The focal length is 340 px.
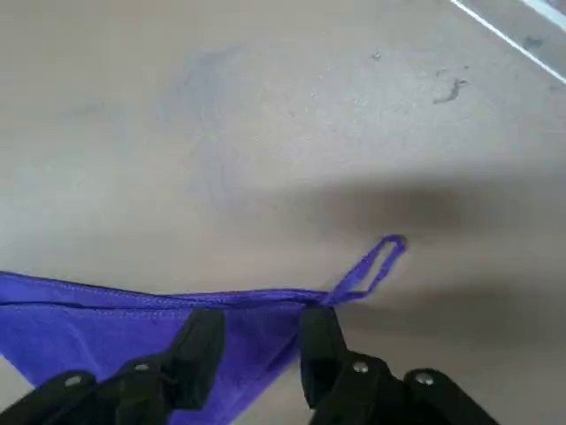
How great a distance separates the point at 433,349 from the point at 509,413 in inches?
1.74

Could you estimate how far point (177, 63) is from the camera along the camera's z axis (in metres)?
0.19

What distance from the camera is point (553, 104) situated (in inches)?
5.52

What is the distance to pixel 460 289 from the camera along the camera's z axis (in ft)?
0.53

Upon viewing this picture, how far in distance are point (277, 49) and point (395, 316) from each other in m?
0.15

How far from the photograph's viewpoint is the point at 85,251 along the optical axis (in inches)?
8.88

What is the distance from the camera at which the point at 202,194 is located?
194 millimetres

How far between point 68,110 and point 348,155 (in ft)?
0.58

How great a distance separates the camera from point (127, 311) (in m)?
0.22

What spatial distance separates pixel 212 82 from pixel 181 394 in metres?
0.15

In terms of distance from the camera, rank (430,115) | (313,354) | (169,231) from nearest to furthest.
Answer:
(313,354) → (430,115) → (169,231)

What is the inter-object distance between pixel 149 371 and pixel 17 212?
0.21 m

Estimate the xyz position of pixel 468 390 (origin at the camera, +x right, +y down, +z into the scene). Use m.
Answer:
(0.090, 0.086, 0.166)

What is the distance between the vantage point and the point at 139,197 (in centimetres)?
20.7

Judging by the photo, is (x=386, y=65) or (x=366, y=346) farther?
(x=366, y=346)

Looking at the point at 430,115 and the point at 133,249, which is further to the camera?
the point at 133,249

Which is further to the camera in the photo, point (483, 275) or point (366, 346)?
point (366, 346)

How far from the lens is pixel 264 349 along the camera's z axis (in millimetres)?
191

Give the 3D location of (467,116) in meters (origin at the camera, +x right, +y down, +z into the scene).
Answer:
(0.080, -0.044, 0.150)

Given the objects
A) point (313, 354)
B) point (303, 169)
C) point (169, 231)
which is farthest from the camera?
point (169, 231)

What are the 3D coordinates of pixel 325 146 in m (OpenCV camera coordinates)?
(0.020, -0.035, 0.170)

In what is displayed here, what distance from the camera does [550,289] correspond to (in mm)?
150

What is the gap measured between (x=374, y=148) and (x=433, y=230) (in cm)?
4.8
